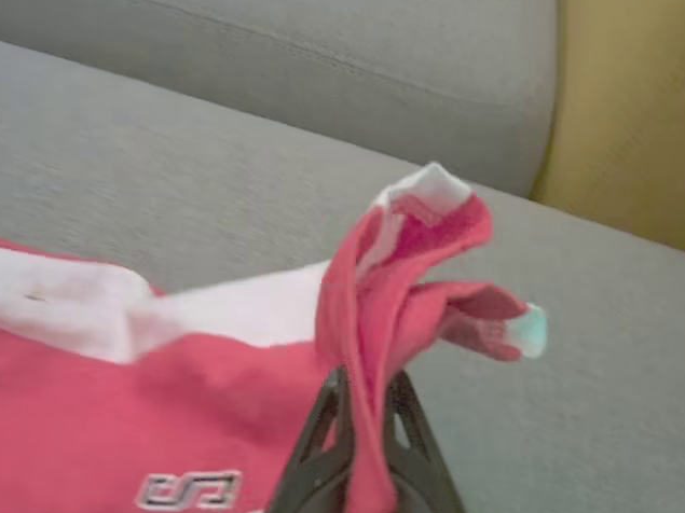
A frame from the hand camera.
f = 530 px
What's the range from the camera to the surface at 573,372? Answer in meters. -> Roughly 0.275 meters
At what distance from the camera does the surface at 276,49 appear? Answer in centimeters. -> Roughly 43.4 centimeters
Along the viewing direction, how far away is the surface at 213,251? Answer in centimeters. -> Roughly 26.4 centimeters
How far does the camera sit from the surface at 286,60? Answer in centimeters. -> Roughly 43.7 centimeters
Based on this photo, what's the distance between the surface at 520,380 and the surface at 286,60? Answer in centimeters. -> Roughly 30.8 centimeters
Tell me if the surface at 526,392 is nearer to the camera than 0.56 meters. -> Yep
